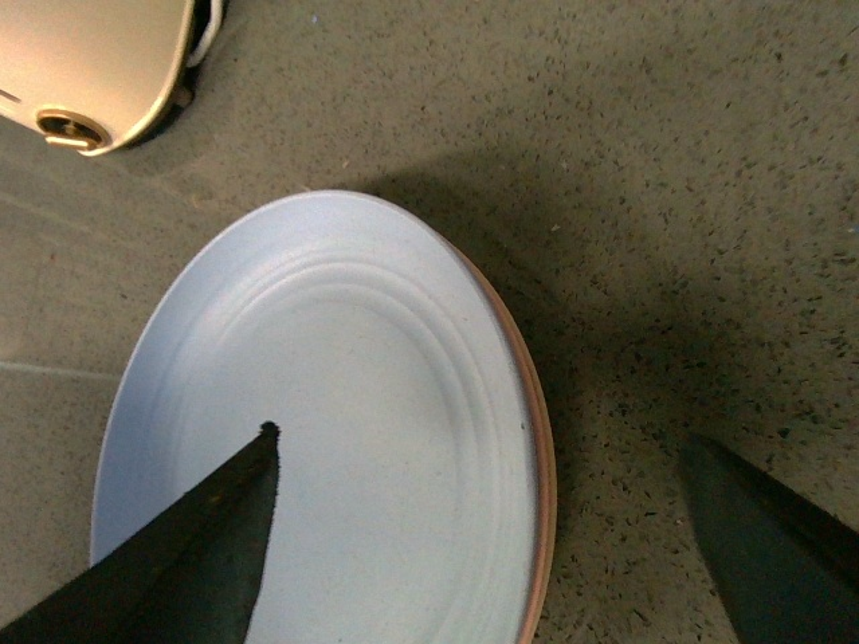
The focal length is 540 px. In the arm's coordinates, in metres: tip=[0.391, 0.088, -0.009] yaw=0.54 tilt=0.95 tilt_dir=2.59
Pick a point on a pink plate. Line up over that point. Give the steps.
Pink plate: pixel (536, 443)
Spot straight below the gripper: (600, 464)
Gap right in the image: about -0.008 m
Gap up in the image: about 0.004 m
Image right, in the arm's axes = (cos(yaw), sin(yaw)) = (cos(0.54), sin(0.54)) = (0.858, 0.514)
Image up, in the arm's axes = (-sin(yaw), cos(yaw)) = (-0.514, 0.858)
Move = gap right * image right + gap up * image up = -0.008 * (0.858, 0.514) + 0.004 * (-0.514, 0.858) = (-0.009, -0.001) m
Goal = tip + move = (0.391, 0.088) + (-0.009, -0.001) = (0.382, 0.087) m
Length of the move = sqrt((-0.009)^2 + (-0.001)^2) = 0.009 m
Lined up already (within 0.02 m)? 0.009 < 0.02, so yes
